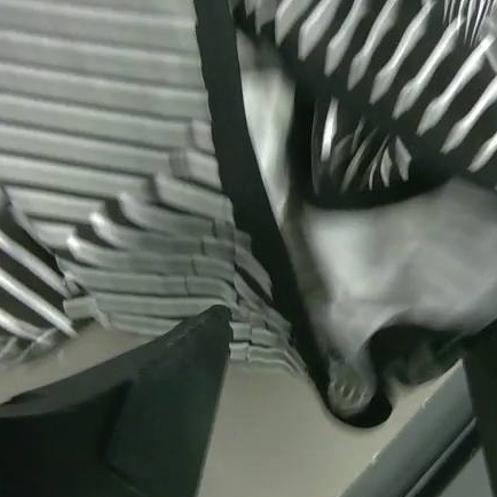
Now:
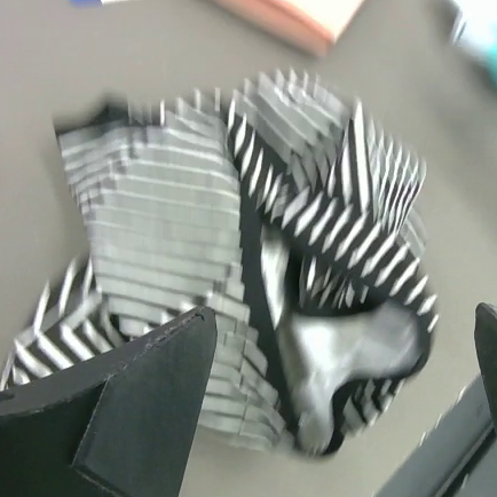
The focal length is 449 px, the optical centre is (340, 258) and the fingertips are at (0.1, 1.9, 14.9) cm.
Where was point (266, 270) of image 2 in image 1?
[257, 124]
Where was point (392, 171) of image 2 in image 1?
out of view
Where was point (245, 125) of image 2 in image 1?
out of view
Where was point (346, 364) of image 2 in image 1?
[390, 286]
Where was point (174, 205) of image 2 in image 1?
[79, 15]
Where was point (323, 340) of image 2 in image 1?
[352, 245]
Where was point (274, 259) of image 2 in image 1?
[269, 101]
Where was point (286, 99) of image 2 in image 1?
out of view
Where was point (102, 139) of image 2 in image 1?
out of view
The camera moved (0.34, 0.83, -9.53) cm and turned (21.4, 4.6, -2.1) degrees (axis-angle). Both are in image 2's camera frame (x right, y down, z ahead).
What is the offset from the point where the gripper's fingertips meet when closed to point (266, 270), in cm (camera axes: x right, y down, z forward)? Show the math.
Same point in image 1: (257, 124)
Lens distortion: small
Corrected for the turn = (257, 124) rotated by (-21.4, -4.6, 2.1) degrees = (225, 291)
Parallax in x = 225 - 266 = -41 px
Pixels from centre = 225 - 340 = -115 px
Depth = (focal length * move right - pixels from centre * move ahead) / parallax = (449 * 0.34 - (-115) * (-9.53)) / (-41) = (152.66 - 1095.95) / (-41) = -943.29 / (-41) = 23.0 cm
Right of the camera = (x - centre x) * depth / focal length = (266 - 340) * 23.0 / 449 = -3.8 cm
Down from the camera = (y - centre y) * depth / focal length = (270 - 258) * 23.0 / 449 = 0.6 cm
Offset = (right, down, depth) - fingertips = (-3.8, 0.6, 23.0) - (0.1, 1.9, 14.9) = (-3.9, -1.3, 8.1) cm
Is that point where the fingertips would close? no
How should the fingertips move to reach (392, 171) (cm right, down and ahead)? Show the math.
Same point in image 1: out of view, so can't triangulate
Estimated depth ≈ 28.2 cm
Right of the camera = (x - centre x) * depth / focal length = (392 - 340) * 28.2 / 449 = 3.3 cm
Down from the camera = (y - centre y) * depth / focal length = (171 - 258) * 28.2 / 449 = -5.5 cm
Offset = (right, down, depth) - fingertips = (3.3, -5.5, 28.2) - (0.1, 1.9, 14.9) = (3.2, -7.4, 13.3) cm
Is that point where the fingertips would close? no
